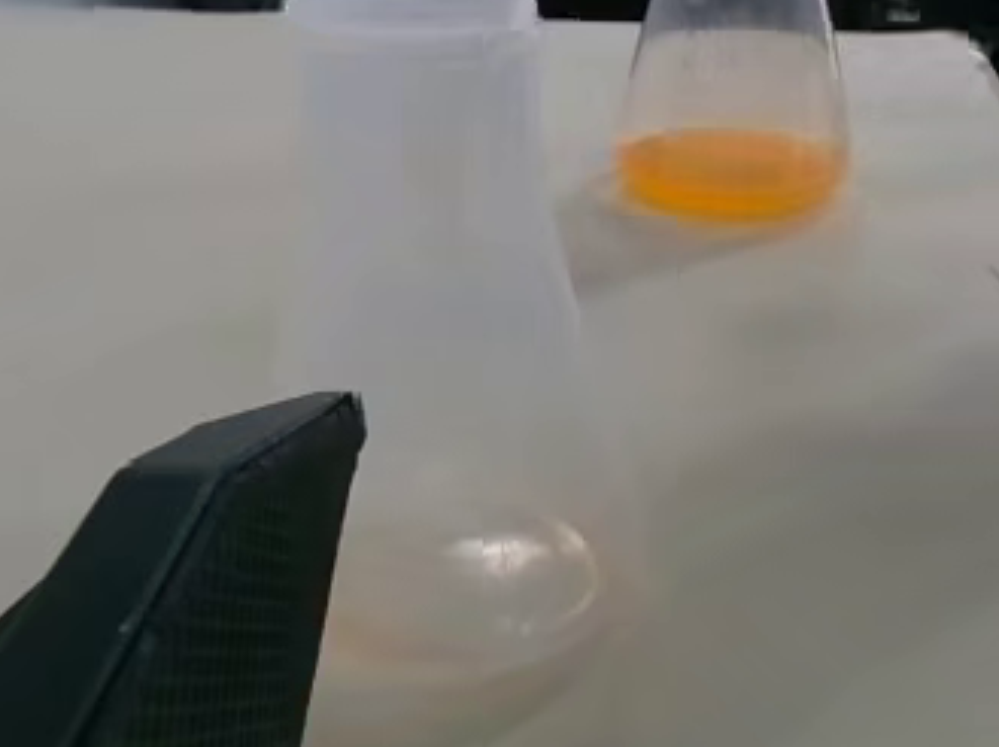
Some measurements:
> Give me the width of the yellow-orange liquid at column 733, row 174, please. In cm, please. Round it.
approx. 4 cm
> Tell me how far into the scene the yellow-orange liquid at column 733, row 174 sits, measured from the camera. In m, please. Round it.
approx. 0.46 m
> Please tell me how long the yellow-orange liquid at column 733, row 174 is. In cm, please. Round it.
approx. 9 cm
